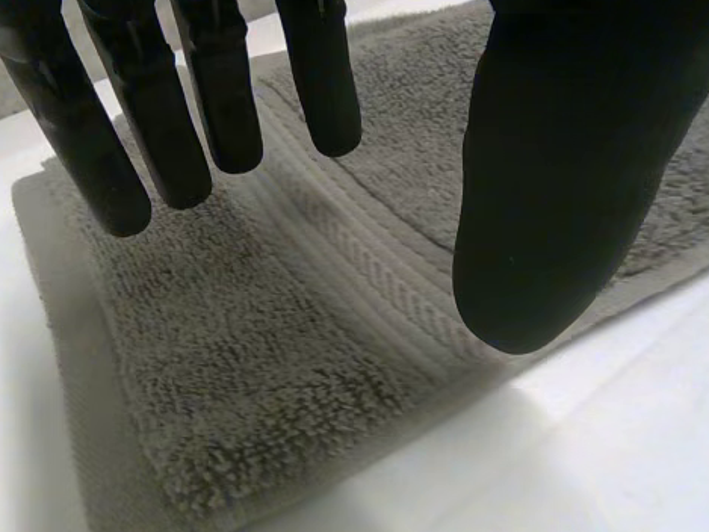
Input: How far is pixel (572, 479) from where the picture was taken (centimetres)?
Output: 20.0
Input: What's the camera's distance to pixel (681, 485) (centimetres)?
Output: 19.6
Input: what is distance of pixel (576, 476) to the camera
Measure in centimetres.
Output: 20.0
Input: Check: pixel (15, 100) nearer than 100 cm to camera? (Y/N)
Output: Y.
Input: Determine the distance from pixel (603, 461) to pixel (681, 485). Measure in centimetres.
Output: 2.3
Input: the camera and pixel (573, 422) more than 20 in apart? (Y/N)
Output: N.
